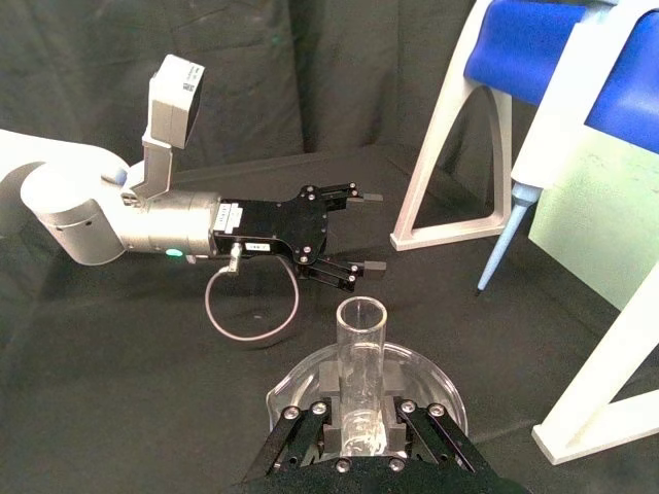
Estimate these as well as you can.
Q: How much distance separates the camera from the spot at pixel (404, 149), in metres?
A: ~0.794 metres
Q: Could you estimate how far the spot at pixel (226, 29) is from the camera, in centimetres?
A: ~63.4 centimetres
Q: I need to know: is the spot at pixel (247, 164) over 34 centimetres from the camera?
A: yep
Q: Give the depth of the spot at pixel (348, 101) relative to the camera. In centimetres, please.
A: ~75.7 centimetres
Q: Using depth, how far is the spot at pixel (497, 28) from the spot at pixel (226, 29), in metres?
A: ~0.439 metres
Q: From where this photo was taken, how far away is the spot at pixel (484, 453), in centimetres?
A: ~30.9 centimetres
